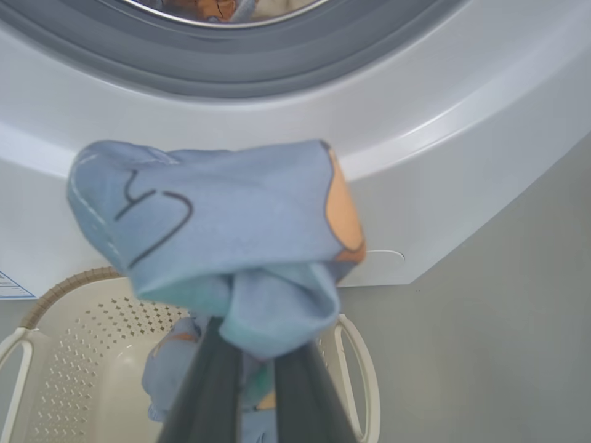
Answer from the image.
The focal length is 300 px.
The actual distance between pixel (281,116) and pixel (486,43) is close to 12.8 cm.
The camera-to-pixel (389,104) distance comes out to 20.8 cm.
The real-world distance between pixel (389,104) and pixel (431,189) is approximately 9.5 cm.
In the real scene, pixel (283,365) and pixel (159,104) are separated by 17.9 cm, point to point.
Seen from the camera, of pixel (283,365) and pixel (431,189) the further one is pixel (431,189).
